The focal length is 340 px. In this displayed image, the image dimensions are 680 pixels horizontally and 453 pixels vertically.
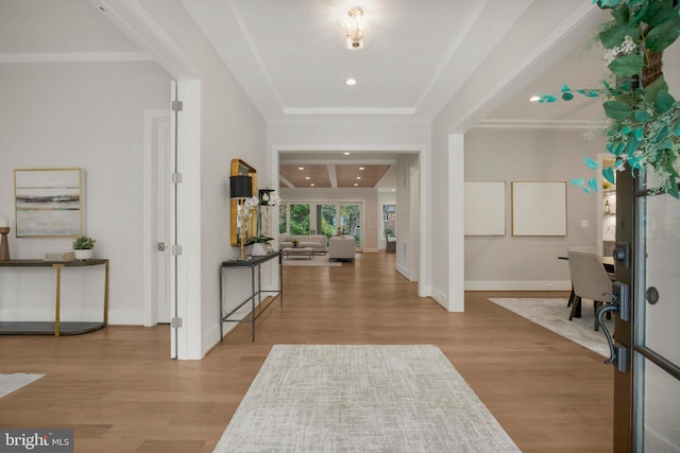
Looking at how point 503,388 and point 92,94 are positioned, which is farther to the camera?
point 92,94

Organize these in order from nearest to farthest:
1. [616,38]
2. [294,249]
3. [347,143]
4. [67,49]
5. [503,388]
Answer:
[616,38] → [503,388] → [67,49] → [347,143] → [294,249]

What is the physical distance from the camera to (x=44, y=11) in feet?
9.37

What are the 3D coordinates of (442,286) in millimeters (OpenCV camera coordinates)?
(1424, 841, 4672)

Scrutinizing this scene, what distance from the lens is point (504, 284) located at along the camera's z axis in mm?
5688

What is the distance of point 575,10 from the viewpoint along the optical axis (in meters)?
2.01

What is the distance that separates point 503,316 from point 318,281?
3590mm

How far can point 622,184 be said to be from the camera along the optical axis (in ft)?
4.30

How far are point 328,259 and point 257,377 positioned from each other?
8.22 m

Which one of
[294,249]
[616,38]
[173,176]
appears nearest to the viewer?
[616,38]

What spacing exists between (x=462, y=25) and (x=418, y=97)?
62.2 inches

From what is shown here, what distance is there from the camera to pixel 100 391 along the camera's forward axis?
2.24 m

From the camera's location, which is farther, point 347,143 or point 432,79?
point 347,143

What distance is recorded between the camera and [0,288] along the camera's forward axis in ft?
12.3

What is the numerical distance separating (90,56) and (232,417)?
3.99 metres

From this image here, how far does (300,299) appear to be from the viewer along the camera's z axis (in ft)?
16.5

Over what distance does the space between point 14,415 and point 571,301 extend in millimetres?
5508

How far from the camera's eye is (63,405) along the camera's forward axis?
2066 millimetres

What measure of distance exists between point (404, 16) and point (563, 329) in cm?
347

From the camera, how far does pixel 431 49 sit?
322 centimetres

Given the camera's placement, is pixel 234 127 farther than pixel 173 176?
Yes

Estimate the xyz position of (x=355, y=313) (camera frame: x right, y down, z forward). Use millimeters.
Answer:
(195, 1103, 4258)

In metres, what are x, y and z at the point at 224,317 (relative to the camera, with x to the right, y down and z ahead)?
(-1.12, 0.89, 3.28)
